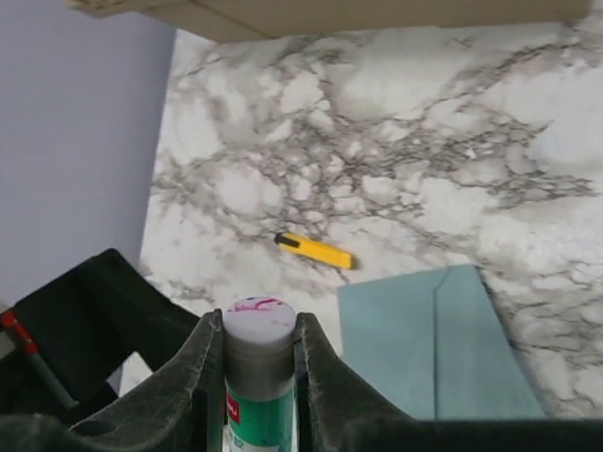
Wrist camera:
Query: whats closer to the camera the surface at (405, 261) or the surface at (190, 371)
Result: surface at (190, 371)
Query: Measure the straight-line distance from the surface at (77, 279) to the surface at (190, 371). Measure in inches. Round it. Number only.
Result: 6
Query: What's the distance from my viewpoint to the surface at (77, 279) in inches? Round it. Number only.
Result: 9
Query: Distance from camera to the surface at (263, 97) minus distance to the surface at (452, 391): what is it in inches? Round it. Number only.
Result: 8
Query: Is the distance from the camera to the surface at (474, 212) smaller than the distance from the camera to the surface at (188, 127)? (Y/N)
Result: Y.
